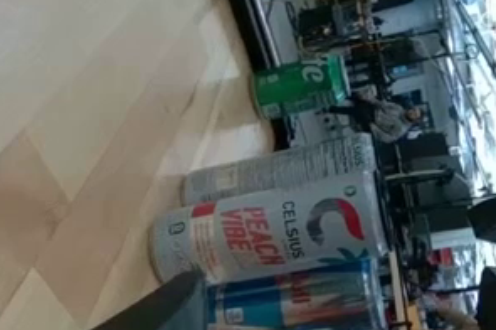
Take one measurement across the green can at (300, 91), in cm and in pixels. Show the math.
Actual size: about 6.3 cm
Edge pixels: (294, 62), (305, 110)
Size in pixels = sqrt((305 - 294)^2 + (110 - 62)^2) = 49 px
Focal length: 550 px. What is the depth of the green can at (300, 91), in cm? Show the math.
Depth = focal length * actual size / size in pixels = 550 * 6.3 / 49 = 70.7 cm
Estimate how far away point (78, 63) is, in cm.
32.8
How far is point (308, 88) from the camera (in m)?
0.714
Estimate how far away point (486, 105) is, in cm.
478.2
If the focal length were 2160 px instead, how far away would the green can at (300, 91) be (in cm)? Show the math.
Depth = focal length * actual size / size in pixels = 2160 * 6.3 / 49 = 277.7 cm
